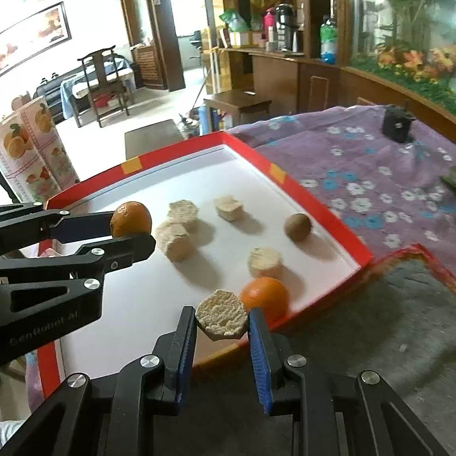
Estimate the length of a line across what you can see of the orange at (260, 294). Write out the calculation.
Real size: about 3.1 cm
Edge pixels: (245, 286), (288, 309)
Size in the image = sqrt((288 - 245)^2 + (309 - 286)^2) = 49 px
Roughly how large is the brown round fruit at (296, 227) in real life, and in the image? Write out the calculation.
Real size: about 2.4 cm
Edge pixels: (288, 236), (308, 216)
Size in the image = sqrt((308 - 288)^2 + (236 - 216)^2) = 28 px
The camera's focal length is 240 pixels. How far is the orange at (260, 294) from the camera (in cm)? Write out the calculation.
Depth = focal length * real size / size in the image = 240 * 3.1 / 49 = 15.2 cm
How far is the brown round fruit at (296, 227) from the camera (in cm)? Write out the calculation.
Depth = focal length * real size / size in the image = 240 * 2.4 / 28 = 20.6 cm
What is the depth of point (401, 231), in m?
0.210
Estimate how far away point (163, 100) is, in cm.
273.3
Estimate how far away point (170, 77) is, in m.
2.827
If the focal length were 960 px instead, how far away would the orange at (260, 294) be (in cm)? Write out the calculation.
Depth = focal length * real size / size in the image = 960 * 3.1 / 49 = 60.7 cm
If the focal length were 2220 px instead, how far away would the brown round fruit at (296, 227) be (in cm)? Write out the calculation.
Depth = focal length * real size / size in the image = 2220 * 2.4 / 28 = 190.3 cm
